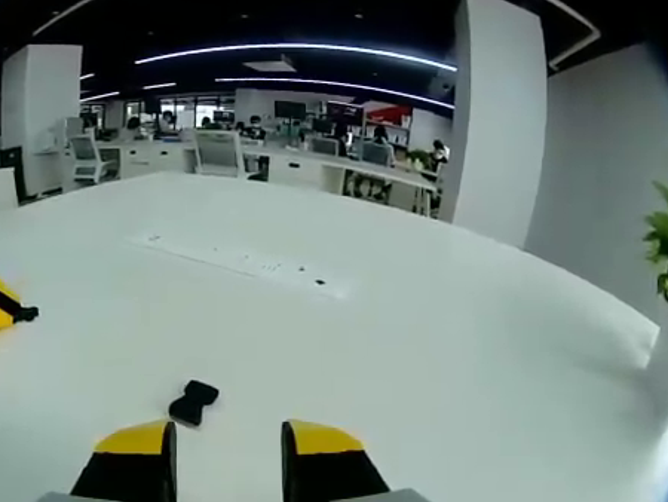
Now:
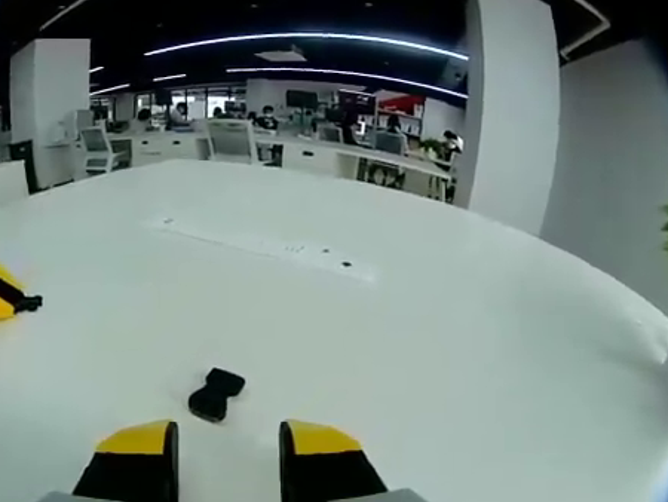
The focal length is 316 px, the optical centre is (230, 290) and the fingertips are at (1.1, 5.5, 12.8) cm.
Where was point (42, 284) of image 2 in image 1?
[36, 295]
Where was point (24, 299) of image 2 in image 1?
[21, 310]
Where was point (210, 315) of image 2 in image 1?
[190, 331]
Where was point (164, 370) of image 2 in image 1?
[148, 381]
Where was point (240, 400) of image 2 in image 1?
[215, 409]
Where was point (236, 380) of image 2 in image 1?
[211, 391]
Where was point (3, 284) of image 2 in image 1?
[2, 296]
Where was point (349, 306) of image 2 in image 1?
[323, 322]
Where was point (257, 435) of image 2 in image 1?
[238, 442]
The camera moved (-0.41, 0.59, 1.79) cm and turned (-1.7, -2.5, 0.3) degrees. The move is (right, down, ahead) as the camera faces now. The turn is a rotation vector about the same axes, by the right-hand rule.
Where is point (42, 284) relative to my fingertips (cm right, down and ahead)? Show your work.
In image 1: (36, 295)
Lens distortion: too large to triangulate
Depth by eye ≈ 26.0 cm
Right of the camera ≈ -17.8 cm
Down from the camera ≈ -0.5 cm
From the fingertips = (right, down, depth) − fingertips = (-17.8, -0.5, 26.0) − (1.1, 5.5, 12.8) = (-18.9, -6.0, 13.2) cm
Would the fingertips close on that exact spot? no
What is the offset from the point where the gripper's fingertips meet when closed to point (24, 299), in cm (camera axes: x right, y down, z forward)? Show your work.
In image 1: (21, 310)
Lens distortion: too large to triangulate
Depth by eye ≈ 22.6 cm
Right of the camera ≈ -17.5 cm
Down from the camera ≈ 0.8 cm
From the fingertips = (right, down, depth) − fingertips = (-17.5, 0.8, 22.6) − (1.1, 5.5, 12.8) = (-18.6, -4.7, 9.8) cm
Would the fingertips close on that exact spot? no
